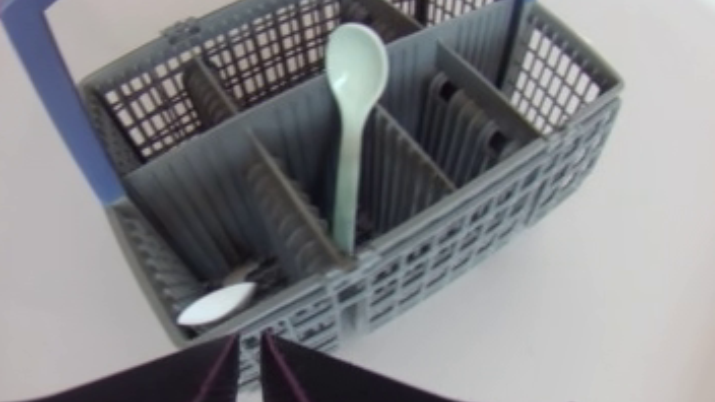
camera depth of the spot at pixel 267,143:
19.7cm
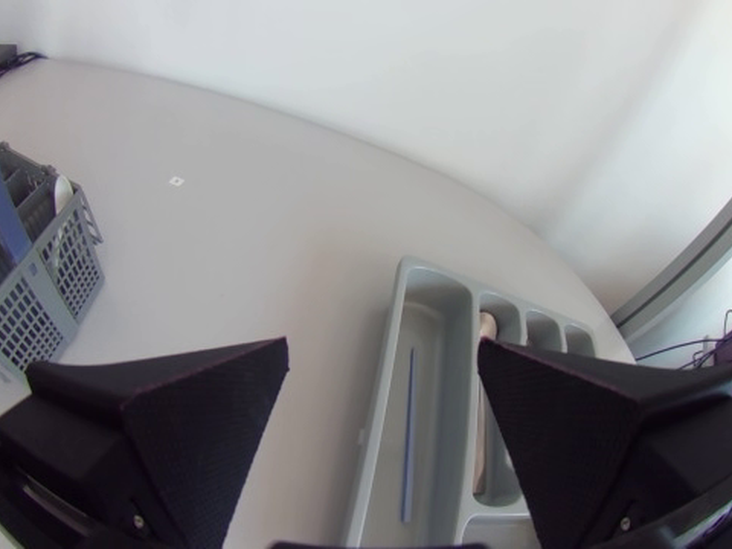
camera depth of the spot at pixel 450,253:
48.2cm
